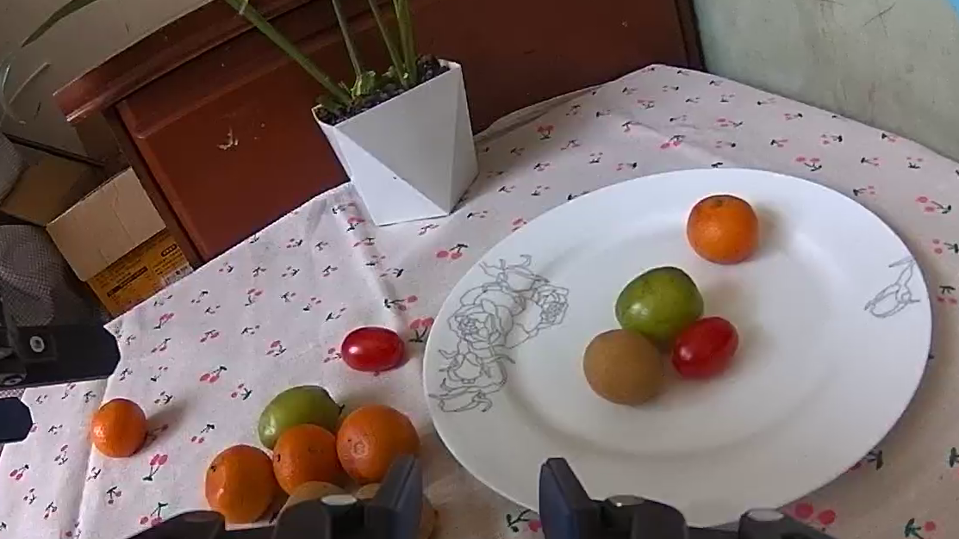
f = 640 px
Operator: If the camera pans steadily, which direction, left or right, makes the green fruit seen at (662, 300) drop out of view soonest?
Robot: left
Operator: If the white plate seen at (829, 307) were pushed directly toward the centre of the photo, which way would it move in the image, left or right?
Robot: left
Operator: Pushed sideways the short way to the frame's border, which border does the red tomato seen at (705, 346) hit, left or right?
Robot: right
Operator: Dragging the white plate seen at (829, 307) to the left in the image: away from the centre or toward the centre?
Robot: toward the centre
